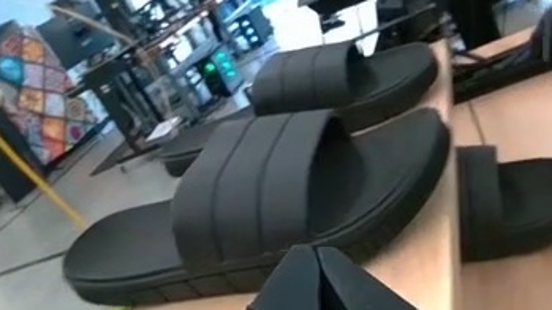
1. how far away is the spot at x=182, y=139 from the camera in this shot
I need it in inches. Reply in plain English.
In camera coordinates, the spot at x=182, y=139 has a depth of 18.9 inches.
2. What is the depth value of the spot at x=35, y=272 in inches? Reply in plain English.
Relative to the camera, the spot at x=35, y=272 sits at a depth of 137.6 inches.
3. Of the spot at x=544, y=198 and the spot at x=78, y=60, which is a longer way from the camera? Reply in plain English.
Of the spot at x=544, y=198 and the spot at x=78, y=60, the one farther from the camera is the spot at x=78, y=60.
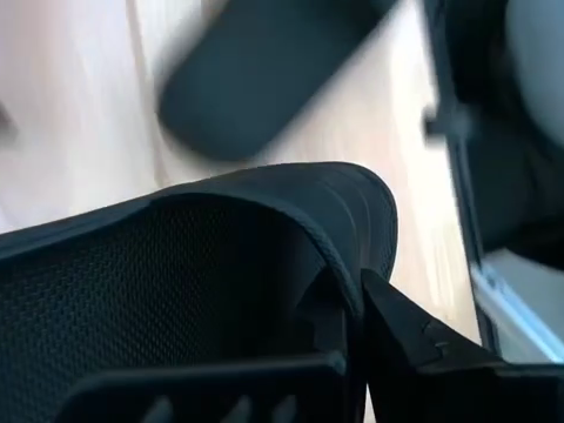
4. how far away is the spot at x=225, y=166 from the camera in this shot
I need it in inches. Reply in plain English.
In camera coordinates, the spot at x=225, y=166 has a depth of 9.7 inches.
5. What is the depth value of the spot at x=234, y=89 in inches? Reply in plain English.
Relative to the camera, the spot at x=234, y=89 sits at a depth of 9.6 inches.
6. Of the spot at x=169, y=185 and the spot at x=207, y=266, which is a longer way from the camera? Reply in plain English.
Of the spot at x=169, y=185 and the spot at x=207, y=266, the one farther from the camera is the spot at x=169, y=185.
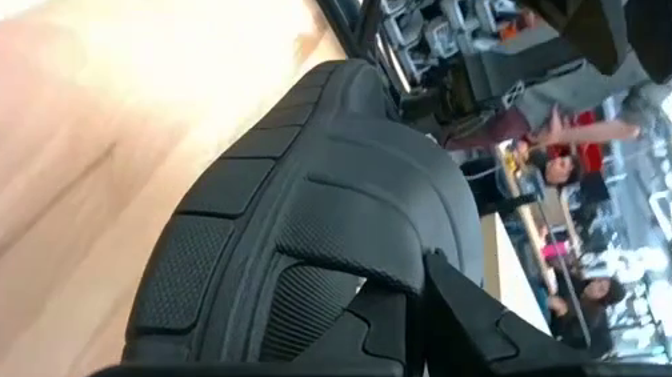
7. how far away is the spot at x=434, y=255 from the camera in this shot
I need it in inches. Reply in plain English.
In camera coordinates, the spot at x=434, y=255 has a depth of 4.1 inches.
8. What is the depth value of the spot at x=3, y=313 in inches? Reply in plain English.
Relative to the camera, the spot at x=3, y=313 sits at a depth of 6.7 inches.
9. Of the spot at x=190, y=255 and the spot at x=396, y=131, which is a longer way from the camera? Reply in plain English.
Of the spot at x=190, y=255 and the spot at x=396, y=131, the one farther from the camera is the spot at x=396, y=131.
